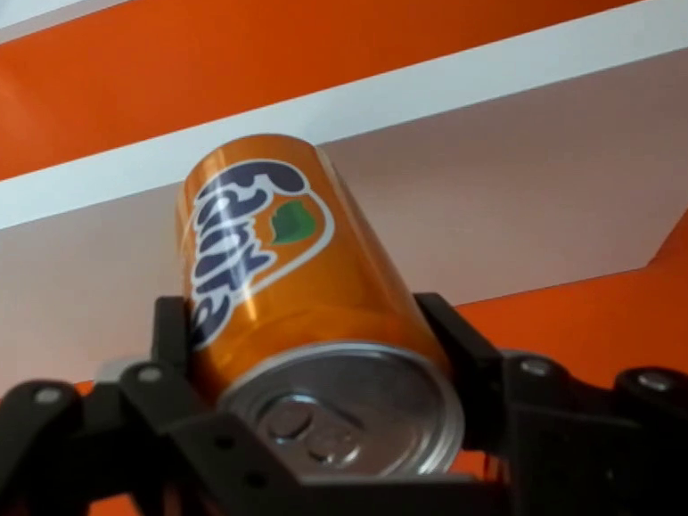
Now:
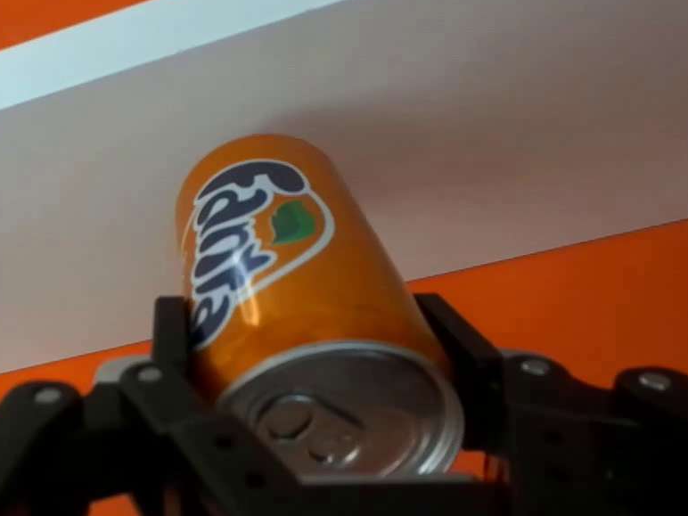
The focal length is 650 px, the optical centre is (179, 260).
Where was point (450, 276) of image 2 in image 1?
hidden
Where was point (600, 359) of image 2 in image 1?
hidden
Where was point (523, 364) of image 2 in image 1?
on the gripper
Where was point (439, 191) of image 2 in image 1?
[431, 252]
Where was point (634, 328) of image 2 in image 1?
[590, 360]
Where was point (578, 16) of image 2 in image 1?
[532, 140]
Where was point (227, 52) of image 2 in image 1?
hidden
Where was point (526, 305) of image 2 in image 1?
[503, 338]
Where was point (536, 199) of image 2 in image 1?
[509, 257]
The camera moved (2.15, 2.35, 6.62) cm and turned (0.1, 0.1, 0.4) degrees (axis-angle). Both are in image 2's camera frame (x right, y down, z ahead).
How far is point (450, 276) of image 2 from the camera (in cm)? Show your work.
In image 1: hidden, so can't triangulate
Depth ≈ 33.5 cm
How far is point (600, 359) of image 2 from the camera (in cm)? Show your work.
In image 1: hidden, so can't triangulate
Depth ≈ 30.0 cm
